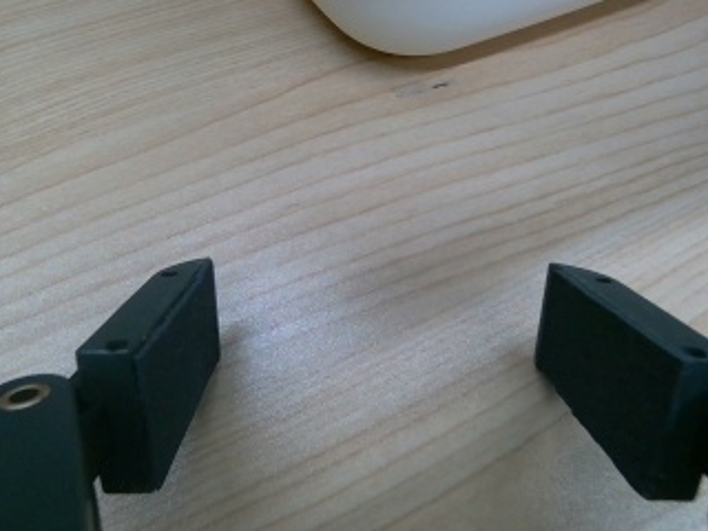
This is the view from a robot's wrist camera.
Operator: Please tell me the depth of the desk at (x=85, y=131) as seen from the camera. Reply in plain English.
Robot: The range from the camera to the desk at (x=85, y=131) is 13.6 cm.
Operator: Please tell me the depth of pixel (x=669, y=82) as seen from the camera. Reply in plain English.
Robot: The range from the camera to pixel (x=669, y=82) is 15.6 cm.
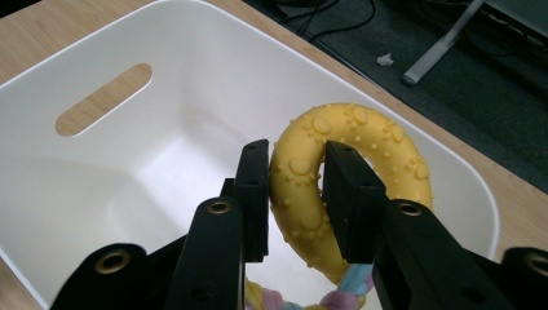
Operator: Please tell me the depth of pixel (x=405, y=71) as seen from the camera. Reply in plain English.
Robot: The range from the camera to pixel (x=405, y=71) is 133.1 cm.
Operator: Please tell me the depth of pixel (x=332, y=180) as seen from the camera. Reply in plain English.
Robot: The range from the camera to pixel (x=332, y=180) is 8.9 cm.
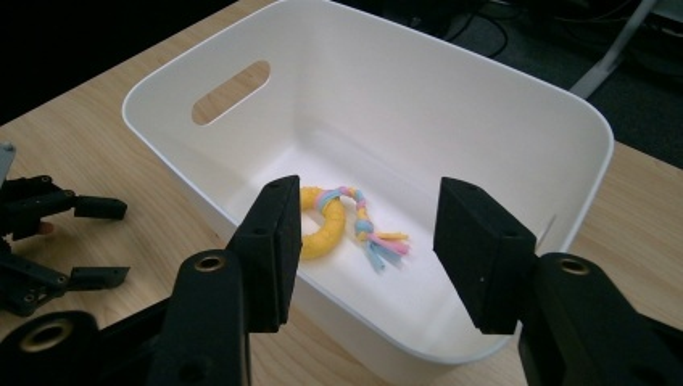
Operator: Please tell me the depth of pixel (x=271, y=235) as seen from the camera. Reply in plain English.
Robot: The range from the camera to pixel (x=271, y=235) is 7.2 cm.
Operator: Please tell me the depth of the white bin at (x=562, y=103) as seen from the camera. Reply in plain English.
Robot: The range from the camera to the white bin at (x=562, y=103) is 20.5 cm.
